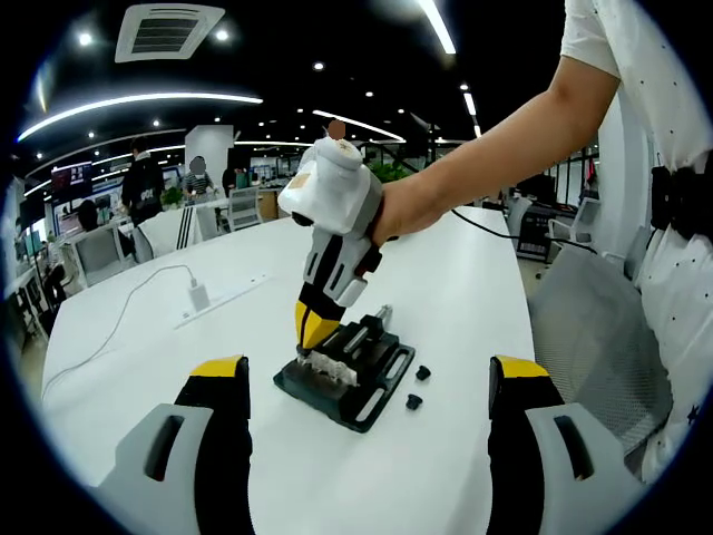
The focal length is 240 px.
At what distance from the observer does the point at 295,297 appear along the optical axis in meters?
0.473

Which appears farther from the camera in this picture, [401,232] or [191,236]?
[191,236]

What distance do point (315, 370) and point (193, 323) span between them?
0.999ft

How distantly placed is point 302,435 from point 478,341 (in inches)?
11.29

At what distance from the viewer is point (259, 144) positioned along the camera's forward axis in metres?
5.488

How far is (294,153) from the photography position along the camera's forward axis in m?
5.843

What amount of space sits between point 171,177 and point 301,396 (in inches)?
250.68

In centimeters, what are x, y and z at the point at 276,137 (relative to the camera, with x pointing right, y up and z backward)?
(-244.6, 341.1, -555.9)

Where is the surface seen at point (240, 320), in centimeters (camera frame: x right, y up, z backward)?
(-23.2, -11.0, -38.4)

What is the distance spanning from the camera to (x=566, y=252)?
0.339 m

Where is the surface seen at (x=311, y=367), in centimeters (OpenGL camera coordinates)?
(-5.9, -11.6, -23.5)

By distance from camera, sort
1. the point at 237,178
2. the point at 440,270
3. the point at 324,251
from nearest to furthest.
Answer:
the point at 324,251 → the point at 440,270 → the point at 237,178

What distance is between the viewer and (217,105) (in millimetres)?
3648

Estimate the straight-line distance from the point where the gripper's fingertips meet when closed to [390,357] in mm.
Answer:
199

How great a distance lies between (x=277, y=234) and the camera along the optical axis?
38.41 inches

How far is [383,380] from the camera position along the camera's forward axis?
262 mm

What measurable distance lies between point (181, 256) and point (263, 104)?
17.394ft

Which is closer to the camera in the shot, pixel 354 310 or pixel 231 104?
pixel 354 310

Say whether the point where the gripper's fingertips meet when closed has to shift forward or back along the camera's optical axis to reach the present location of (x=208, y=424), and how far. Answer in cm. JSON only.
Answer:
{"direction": "back", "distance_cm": 6.4}

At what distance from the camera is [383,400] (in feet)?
0.773

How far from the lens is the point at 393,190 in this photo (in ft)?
0.701

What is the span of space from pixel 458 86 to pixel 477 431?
522.5 centimetres

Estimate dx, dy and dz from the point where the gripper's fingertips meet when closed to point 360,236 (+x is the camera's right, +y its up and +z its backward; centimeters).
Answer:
(-0.8, 8.0, -9.0)

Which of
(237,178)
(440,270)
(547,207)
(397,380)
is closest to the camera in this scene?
(397,380)

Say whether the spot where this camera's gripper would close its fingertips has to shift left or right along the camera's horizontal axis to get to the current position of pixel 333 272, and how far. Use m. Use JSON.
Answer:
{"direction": "left", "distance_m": 0.034}

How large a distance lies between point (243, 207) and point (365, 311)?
321.0 cm

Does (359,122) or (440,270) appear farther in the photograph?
(359,122)
